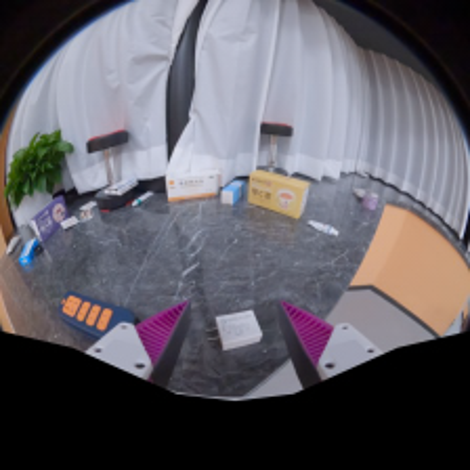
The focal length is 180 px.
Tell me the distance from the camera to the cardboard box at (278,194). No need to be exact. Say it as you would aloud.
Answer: Five hundred fourteen millimetres
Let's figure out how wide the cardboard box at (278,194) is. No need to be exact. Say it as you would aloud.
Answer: One hundred millimetres
